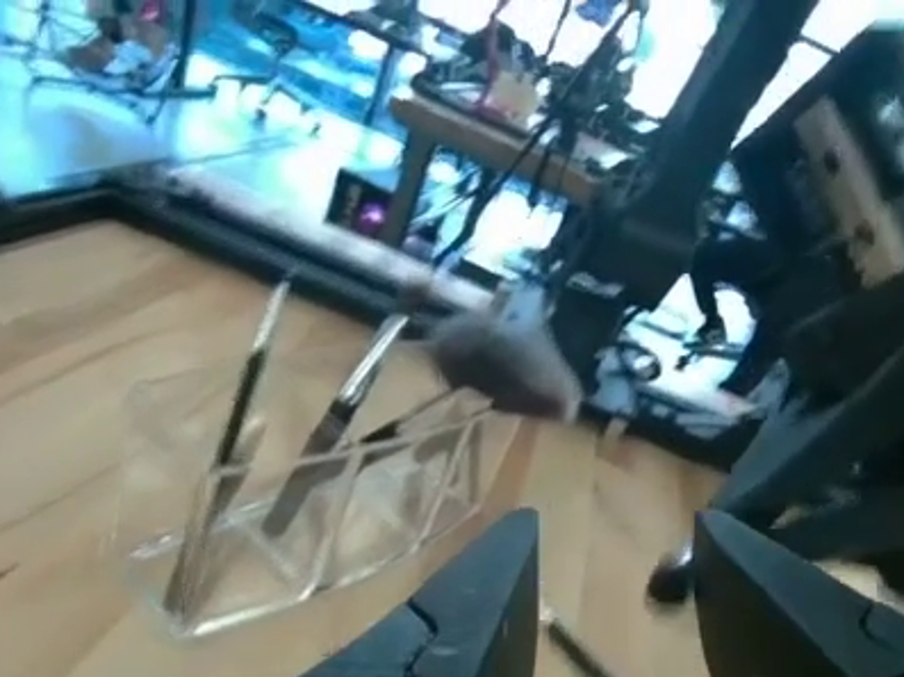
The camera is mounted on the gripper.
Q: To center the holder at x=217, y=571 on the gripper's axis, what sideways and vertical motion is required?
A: Left 15.1 centimeters, down 11.0 centimeters.
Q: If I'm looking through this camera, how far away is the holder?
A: 30.7 centimeters.
